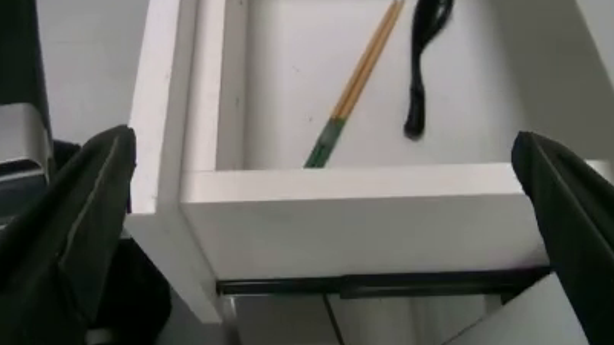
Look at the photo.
Operator: How far from the camera would you say the surface at column 115, row 75 is?
(A) 119.1 inches
(B) 66.1 inches
(C) 214.7 inches
(D) 36.7 inches
Robot: D
Operator: Could you estimate how far the surface at column 493, row 310 is from the camera?
(A) 7.3 inches
(B) 33.4 inches
(C) 15.6 inches
(D) 71.4 inches
Robot: C
Operator: Of the surface at column 288, row 321 and the surface at column 599, row 304, which has the smaller depth?
(A) the surface at column 288, row 321
(B) the surface at column 599, row 304
Robot: B
Operator: Range to the surface at column 360, row 118?
(A) 17.3 inches
(B) 30.2 inches
(C) 9.9 inches
Robot: A
